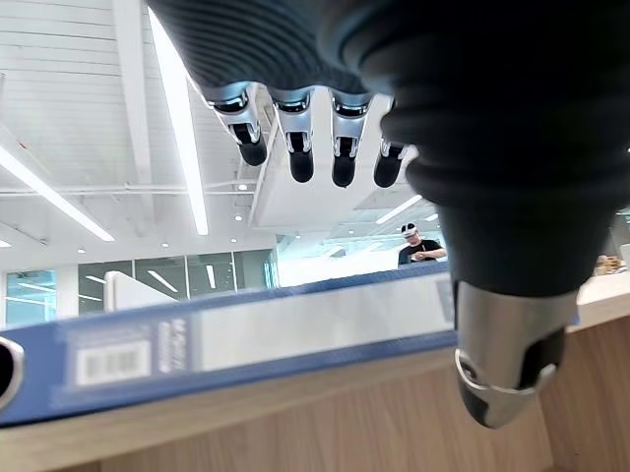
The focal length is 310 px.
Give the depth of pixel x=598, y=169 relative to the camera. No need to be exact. about 2 inches
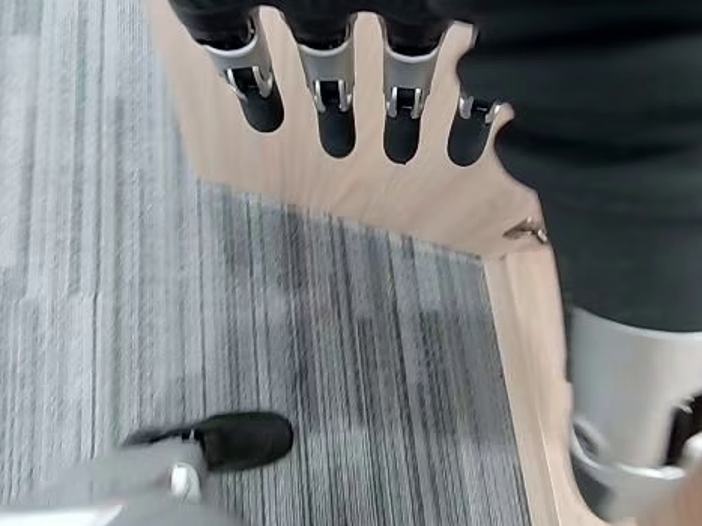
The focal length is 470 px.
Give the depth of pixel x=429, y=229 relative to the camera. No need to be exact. about 23 inches
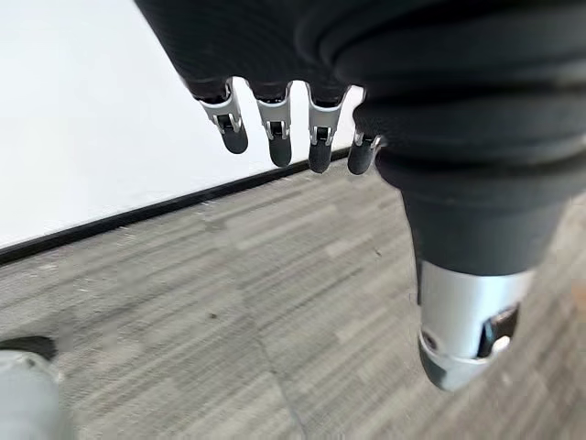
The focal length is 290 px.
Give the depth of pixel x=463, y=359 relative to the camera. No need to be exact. about 3 inches
